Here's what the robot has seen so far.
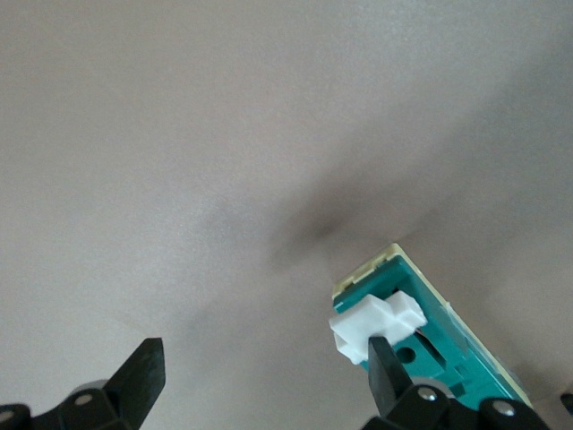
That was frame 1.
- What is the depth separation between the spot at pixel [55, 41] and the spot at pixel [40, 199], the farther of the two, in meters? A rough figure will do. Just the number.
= 0.03
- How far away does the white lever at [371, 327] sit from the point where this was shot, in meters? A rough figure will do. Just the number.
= 0.15
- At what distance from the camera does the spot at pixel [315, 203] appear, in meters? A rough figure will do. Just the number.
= 0.19
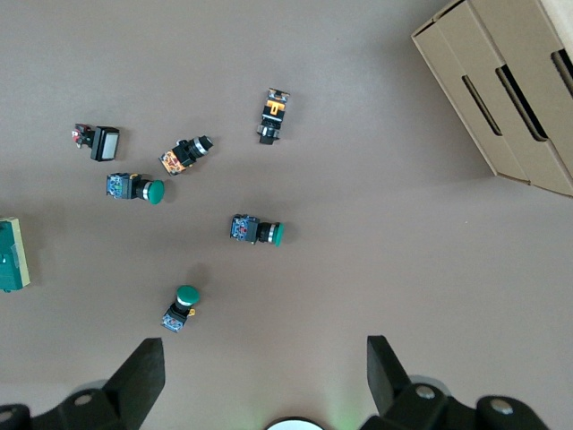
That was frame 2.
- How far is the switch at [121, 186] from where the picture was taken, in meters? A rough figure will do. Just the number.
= 0.52
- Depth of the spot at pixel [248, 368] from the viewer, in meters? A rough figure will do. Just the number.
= 0.63
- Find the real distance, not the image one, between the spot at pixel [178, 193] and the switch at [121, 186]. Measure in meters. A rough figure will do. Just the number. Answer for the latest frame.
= 0.08
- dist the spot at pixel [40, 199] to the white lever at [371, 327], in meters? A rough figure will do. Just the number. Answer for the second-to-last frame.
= 0.22
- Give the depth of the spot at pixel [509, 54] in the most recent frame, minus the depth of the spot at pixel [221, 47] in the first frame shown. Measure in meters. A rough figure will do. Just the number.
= 0.13
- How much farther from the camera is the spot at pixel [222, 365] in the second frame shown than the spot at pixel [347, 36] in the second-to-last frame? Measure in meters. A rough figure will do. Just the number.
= 0.47
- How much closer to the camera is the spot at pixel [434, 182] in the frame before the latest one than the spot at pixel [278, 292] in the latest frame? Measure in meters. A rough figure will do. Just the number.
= 0.41
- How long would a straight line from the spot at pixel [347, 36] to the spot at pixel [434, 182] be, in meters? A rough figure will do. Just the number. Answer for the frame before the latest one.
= 0.08
